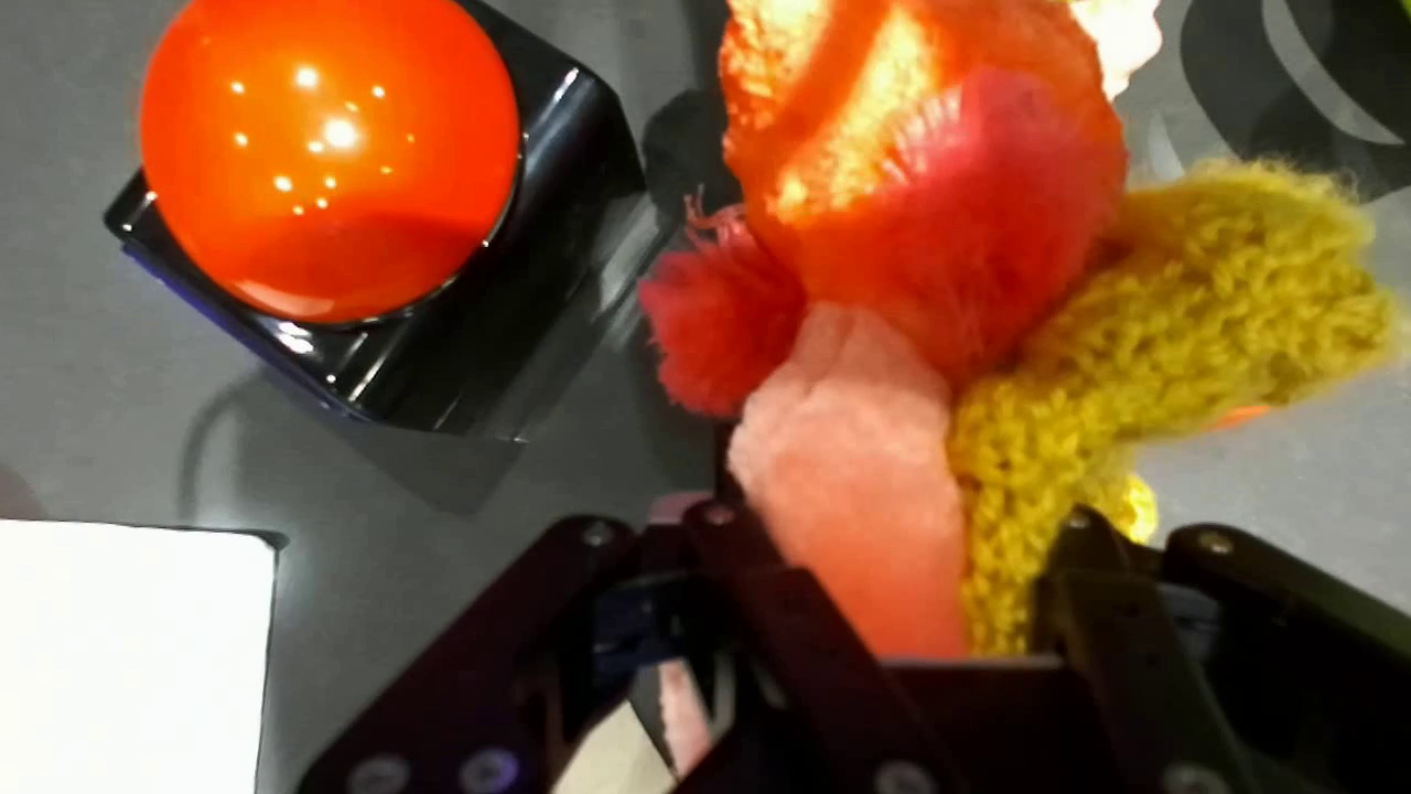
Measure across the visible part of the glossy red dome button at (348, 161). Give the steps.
Physical size ≈ 8.4 cm
Opposite edges: (143, 161), (517, 161)
Size in the image = 517 - 143 = 374 px
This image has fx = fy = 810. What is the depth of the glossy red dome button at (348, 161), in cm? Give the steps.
Distance from the camera = focal length · physical size / size in the image = 810 · 8.4 / 374 = 18.2 cm
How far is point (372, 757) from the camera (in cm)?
7.9
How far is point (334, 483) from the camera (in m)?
0.28
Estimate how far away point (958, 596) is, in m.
0.12
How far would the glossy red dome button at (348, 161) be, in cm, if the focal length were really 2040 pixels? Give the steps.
Distance from the camera = focal length · physical size / size in the image = 2040 · 8.4 / 374 = 45.8 cm
